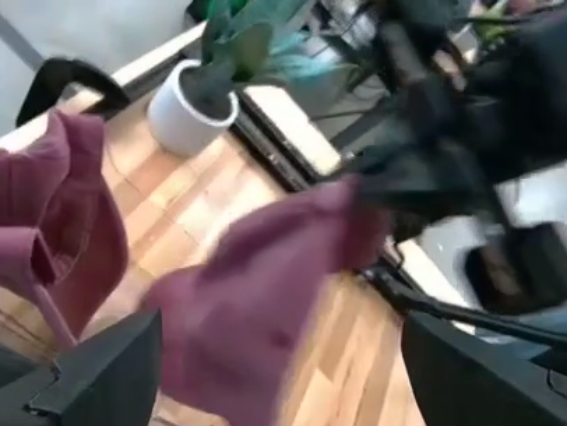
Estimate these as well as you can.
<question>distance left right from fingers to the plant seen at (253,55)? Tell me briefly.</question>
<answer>Around 0.013 m to the left.</answer>
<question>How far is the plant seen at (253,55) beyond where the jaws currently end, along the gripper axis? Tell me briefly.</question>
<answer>Still 0.414 m.</answer>
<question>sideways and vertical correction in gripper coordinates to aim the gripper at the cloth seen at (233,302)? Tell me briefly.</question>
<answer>You'd move 0.022 m to the left and 0.053 m down.</answer>
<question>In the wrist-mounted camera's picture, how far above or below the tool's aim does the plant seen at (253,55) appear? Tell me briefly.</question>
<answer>Estimate: 0.091 m up.</answer>
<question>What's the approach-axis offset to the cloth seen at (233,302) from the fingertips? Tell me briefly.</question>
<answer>About 0.126 m along the axis.</answer>
